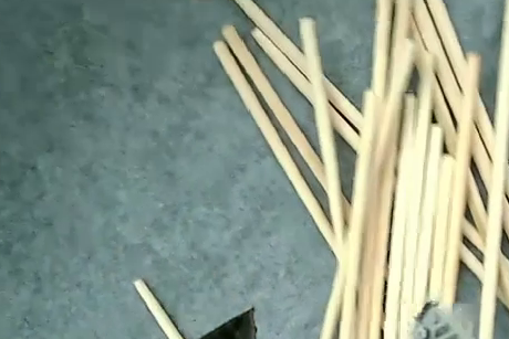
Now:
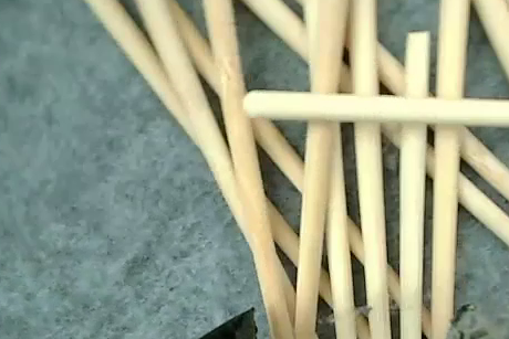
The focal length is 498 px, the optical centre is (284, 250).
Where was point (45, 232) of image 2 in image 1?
[195, 210]
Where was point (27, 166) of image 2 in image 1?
[194, 172]
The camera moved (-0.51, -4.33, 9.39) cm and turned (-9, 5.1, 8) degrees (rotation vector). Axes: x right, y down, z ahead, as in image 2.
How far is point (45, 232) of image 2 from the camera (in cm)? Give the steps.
In image 1: (195, 210)
Lens distortion: small
Without the rotation = (195, 210) rotated by (9, -5.1, -8) degrees = (135, 145)
Shift in x = 135 − 45 = 90 px
Pixels from centre = 135 − 284 = -149 px
Depth = (focal length × move right − pixels from centre × move ahead) / shift = (498 × (-0.51) − (-149) × 9.39) / 90 = (-253.98 − (-1399.11)) / 90 = 1145.13 / 90 = 12.7 cm
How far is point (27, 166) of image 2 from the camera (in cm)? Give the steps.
In image 1: (194, 172)
Lens distortion: small
Without the rotation = (194, 172) rotated by (9, -5.1, -8) degrees = (127, 104)
Shift in x = 127 − 27 = 100 px
Pixels from centre = 127 − 284 = -157 px
Depth = (focal length × move right − pixels from centre × move ahead) / shift = (498 × (-0.51) − (-157) × 9.39) / 100 = (-253.98 − (-1474.23)) / 100 = 1220.25 / 100 = 12.2 cm
